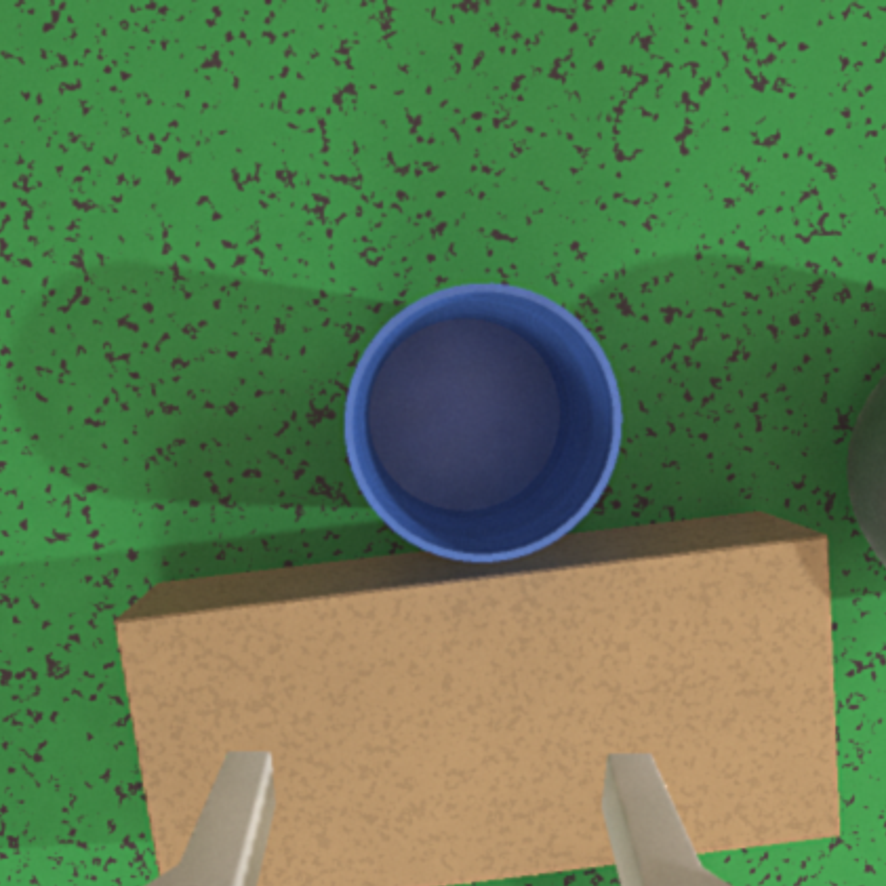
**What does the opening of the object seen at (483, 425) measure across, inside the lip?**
0.066 m

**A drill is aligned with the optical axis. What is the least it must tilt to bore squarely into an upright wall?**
85 degrees

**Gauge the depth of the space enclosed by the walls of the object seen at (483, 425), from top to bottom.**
0.058 m

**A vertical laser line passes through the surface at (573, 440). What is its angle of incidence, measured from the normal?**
87 degrees

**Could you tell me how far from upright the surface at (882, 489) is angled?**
5 degrees

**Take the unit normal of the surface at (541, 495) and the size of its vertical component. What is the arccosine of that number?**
87 degrees

